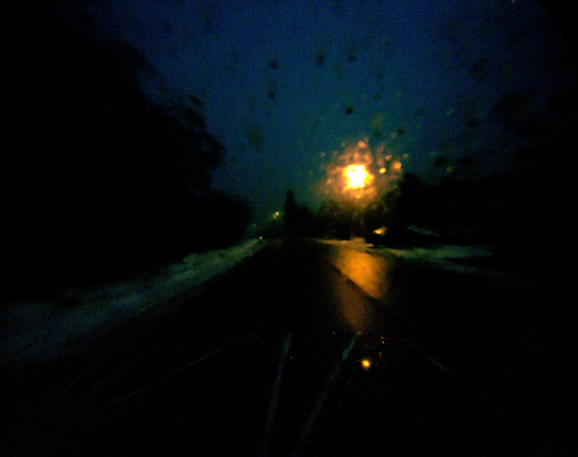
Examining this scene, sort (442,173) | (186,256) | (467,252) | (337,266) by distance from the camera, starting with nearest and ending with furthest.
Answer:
1. (442,173)
2. (337,266)
3. (186,256)
4. (467,252)

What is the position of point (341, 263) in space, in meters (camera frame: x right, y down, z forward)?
(2.38, 1.51, 9.48)

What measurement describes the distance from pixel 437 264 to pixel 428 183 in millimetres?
8838

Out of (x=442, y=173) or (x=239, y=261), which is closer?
(x=442, y=173)

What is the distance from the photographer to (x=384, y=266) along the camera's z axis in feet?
28.8

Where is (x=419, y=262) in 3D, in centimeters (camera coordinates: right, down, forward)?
(547, 132, 859)

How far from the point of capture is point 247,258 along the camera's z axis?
11.3m

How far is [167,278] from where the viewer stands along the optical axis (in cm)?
692

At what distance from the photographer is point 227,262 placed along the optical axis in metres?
10.3

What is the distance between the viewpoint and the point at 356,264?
9.10 metres

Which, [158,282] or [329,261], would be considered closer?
[158,282]

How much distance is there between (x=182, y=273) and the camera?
7699mm

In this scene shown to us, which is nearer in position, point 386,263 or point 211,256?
point 386,263

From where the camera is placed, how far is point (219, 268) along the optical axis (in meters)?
8.85

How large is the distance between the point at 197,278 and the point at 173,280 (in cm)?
80

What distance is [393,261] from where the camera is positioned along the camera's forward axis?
9327 millimetres

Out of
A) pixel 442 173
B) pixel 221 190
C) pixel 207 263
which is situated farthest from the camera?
pixel 221 190

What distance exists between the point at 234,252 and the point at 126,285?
8.30 m

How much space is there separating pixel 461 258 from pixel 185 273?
39.6 feet

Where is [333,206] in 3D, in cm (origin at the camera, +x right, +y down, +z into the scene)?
(1249, -686, 5880)

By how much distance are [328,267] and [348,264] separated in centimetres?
103

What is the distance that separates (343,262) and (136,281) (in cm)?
805

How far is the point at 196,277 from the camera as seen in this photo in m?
7.23
